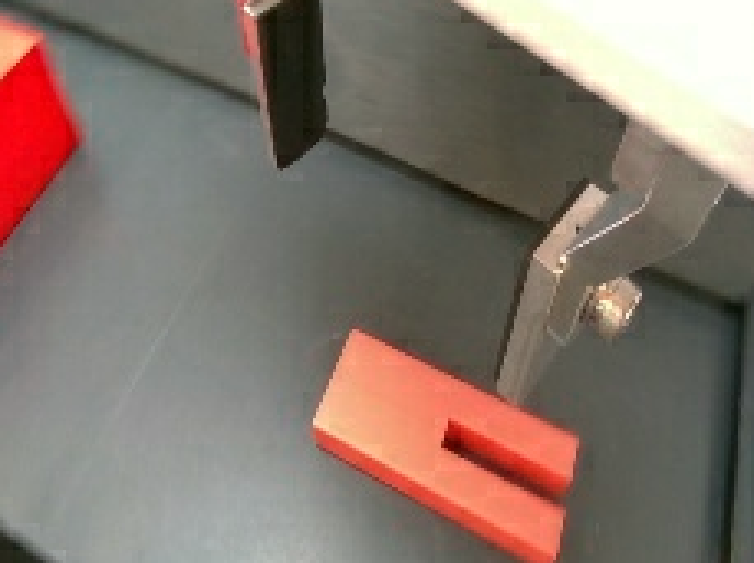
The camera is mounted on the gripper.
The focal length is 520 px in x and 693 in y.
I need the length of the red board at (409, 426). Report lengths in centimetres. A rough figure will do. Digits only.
10

